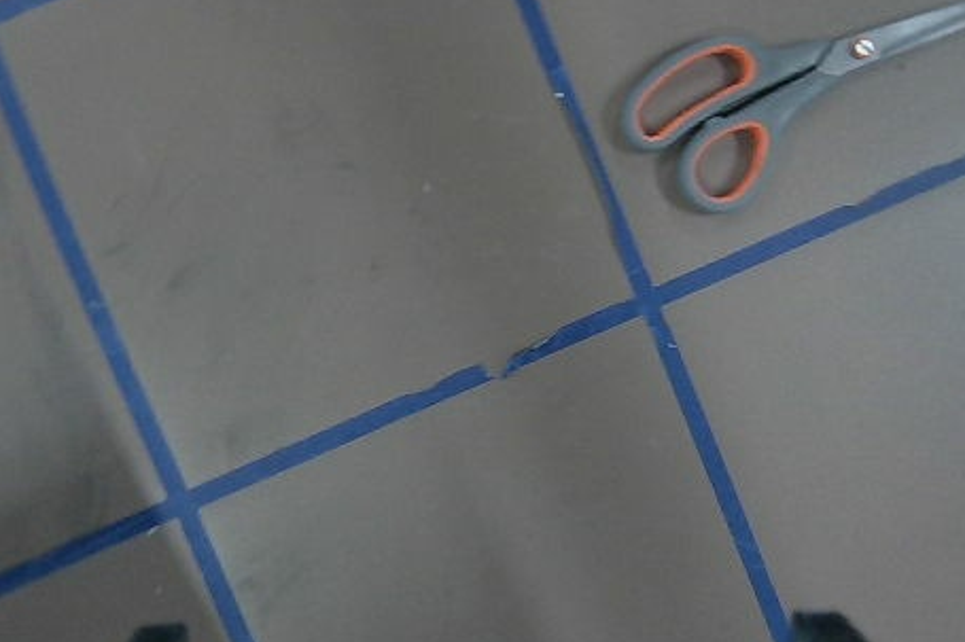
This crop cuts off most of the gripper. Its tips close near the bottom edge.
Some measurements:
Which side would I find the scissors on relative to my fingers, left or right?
Right
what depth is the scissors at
Around 465 millimetres
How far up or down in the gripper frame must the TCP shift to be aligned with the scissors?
120 millimetres up
